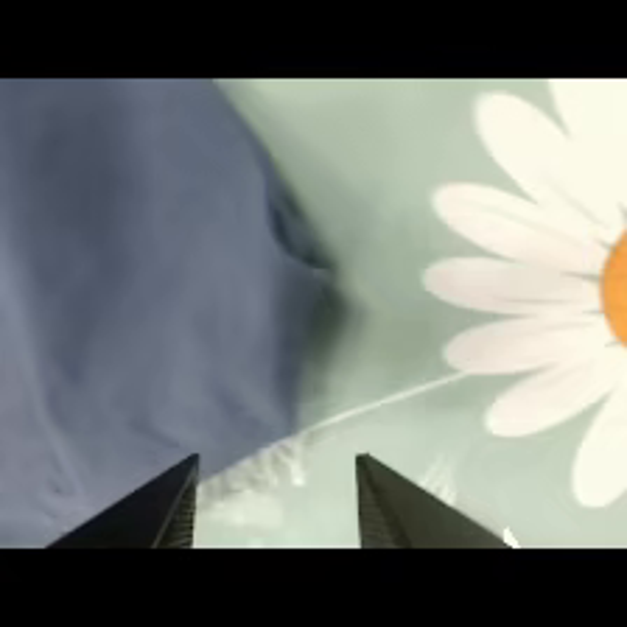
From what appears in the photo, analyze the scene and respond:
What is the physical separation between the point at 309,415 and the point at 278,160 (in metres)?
0.086

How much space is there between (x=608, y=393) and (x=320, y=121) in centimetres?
10.3

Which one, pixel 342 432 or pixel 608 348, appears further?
pixel 342 432

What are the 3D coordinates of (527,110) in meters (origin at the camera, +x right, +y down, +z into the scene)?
(0.057, -0.053, 0.145)

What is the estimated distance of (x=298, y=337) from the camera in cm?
21.0

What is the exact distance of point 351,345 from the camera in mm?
199

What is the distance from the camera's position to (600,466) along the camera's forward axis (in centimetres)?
16.8

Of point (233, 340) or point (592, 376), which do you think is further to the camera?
point (233, 340)

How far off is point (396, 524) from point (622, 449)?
0.202ft

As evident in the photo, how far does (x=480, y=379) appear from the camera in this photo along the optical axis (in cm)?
17.8

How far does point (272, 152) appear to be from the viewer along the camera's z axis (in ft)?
0.617

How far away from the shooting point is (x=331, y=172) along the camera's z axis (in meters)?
0.179

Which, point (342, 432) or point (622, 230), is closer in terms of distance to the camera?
point (622, 230)

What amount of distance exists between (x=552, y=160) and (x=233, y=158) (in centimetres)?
9.1

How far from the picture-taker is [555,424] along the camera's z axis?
0.170 m

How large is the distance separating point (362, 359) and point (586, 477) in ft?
0.227

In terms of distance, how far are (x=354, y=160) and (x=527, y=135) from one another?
4.5cm

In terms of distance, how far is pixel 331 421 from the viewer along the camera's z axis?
0.711 feet

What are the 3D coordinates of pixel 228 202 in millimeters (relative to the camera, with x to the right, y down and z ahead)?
(-14, -46, 203)

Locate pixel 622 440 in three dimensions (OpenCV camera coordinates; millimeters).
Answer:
(88, 23, 162)

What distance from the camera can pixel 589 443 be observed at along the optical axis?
0.167 m
